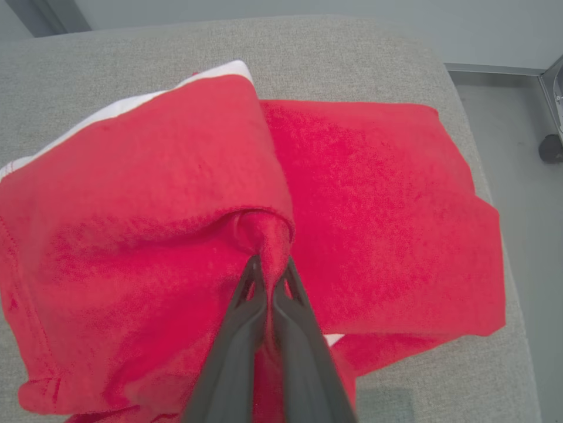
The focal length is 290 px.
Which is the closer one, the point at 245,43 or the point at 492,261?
the point at 492,261

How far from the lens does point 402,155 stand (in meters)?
0.173

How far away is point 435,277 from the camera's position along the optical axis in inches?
6.22

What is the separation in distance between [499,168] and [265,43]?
59.2cm

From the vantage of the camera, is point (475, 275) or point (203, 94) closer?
point (203, 94)

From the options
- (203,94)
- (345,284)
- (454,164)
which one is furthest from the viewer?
(454,164)

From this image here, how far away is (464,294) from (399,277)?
3.9cm

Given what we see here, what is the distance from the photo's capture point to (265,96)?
0.223 m

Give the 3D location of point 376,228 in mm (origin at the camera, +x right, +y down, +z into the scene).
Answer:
(52, 9, 162)

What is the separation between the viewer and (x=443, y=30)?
0.585m

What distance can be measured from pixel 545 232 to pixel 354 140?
619 millimetres

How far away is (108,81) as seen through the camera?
0.222 meters

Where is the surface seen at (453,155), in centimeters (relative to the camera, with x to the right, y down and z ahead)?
(10.8, -3.5, 19.0)

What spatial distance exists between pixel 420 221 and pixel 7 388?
0.813 ft

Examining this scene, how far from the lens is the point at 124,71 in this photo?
0.748ft

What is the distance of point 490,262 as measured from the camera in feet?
0.546

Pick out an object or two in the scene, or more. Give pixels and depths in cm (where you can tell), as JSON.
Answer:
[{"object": "garment", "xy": [152, 194]}, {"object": "grey floor", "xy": [562, 265], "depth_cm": 54.8}]

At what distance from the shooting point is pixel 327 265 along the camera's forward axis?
15.4 cm
